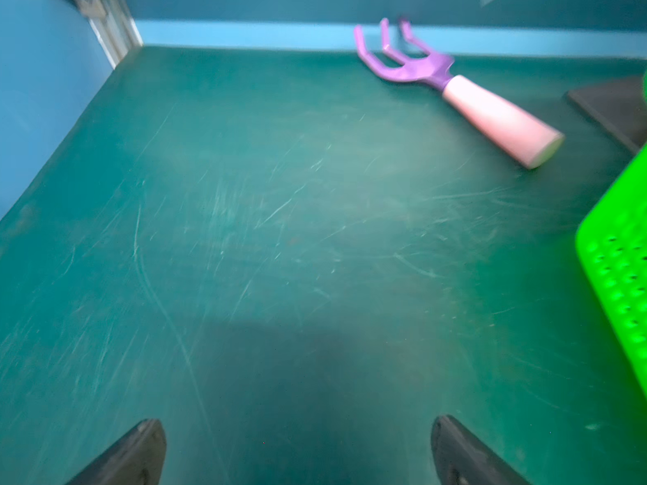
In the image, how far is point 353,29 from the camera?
325 millimetres

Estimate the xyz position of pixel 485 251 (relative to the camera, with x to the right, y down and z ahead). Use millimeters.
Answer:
(105, 6, 189)

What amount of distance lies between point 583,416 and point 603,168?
17.4cm

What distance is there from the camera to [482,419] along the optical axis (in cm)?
14.1

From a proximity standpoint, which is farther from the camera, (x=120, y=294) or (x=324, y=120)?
(x=324, y=120)

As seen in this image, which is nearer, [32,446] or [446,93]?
[32,446]

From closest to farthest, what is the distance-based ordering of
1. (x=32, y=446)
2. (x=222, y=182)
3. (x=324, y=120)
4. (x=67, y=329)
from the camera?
(x=32, y=446), (x=67, y=329), (x=222, y=182), (x=324, y=120)

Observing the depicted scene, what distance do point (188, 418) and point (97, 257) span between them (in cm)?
12.3

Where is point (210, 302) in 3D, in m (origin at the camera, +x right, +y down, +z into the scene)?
(-0.071, 0.035, 0.165)

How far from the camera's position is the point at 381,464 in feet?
0.423

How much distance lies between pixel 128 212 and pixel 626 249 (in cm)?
30.8

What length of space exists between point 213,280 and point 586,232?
0.236 m

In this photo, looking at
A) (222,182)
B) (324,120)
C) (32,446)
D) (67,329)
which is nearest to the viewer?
(32,446)

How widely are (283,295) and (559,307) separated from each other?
16.2cm

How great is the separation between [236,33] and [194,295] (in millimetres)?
319

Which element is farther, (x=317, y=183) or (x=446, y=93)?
(x=446, y=93)

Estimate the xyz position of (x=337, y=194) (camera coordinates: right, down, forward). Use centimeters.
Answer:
(1.0, -3.3, 20.9)

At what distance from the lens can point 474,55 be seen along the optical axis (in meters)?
0.306

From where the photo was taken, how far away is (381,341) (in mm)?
159

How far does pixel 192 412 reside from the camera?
13.6 centimetres

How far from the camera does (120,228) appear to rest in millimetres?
190

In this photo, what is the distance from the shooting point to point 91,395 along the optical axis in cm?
13.7

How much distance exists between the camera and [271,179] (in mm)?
216
